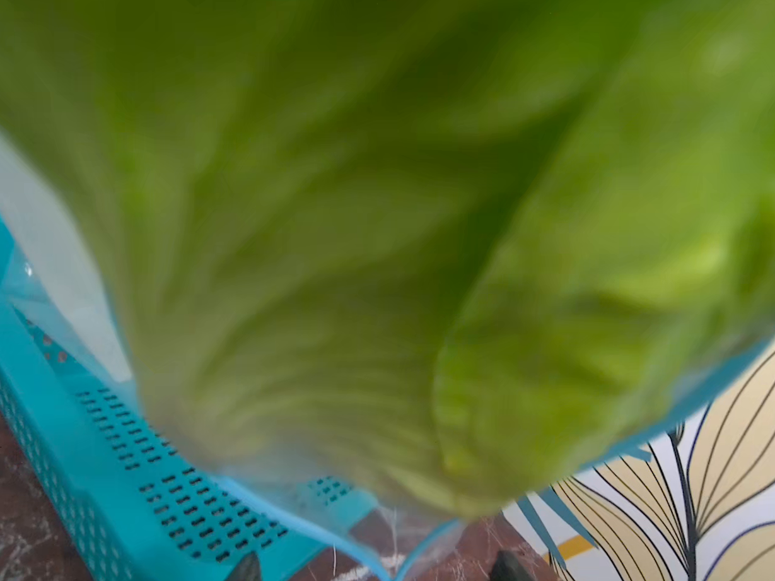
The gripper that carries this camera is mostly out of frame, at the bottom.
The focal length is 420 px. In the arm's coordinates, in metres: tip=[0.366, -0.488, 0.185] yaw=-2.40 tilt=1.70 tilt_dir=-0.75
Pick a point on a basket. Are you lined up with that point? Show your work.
Basket: at (160, 530)
Going straight down, the gripper lands: below the image
Error right in the image: about -0.050 m
Error up in the image: about 0.042 m
Image right, in the arm's axes = (cos(yaw), sin(yaw)) = (cos(-2.40), sin(-2.40)) = (-0.737, -0.675)
Image up, in the arm's axes = (-sin(yaw), cos(yaw)) = (0.675, -0.737)
Move = error right * image right + error up * image up = -0.050 * (-0.737, -0.675) + 0.042 * (0.675, -0.737) = (0.065, 0.003) m
Target = tip + move = (0.366, -0.488) + (0.065, 0.003) = (0.431, -0.485) m
Length of the move = sqrt(0.065^2 + 0.003^2) = 0.065 m
Lined up (within 0.02 m)? 0.065 >= 0.02, so no
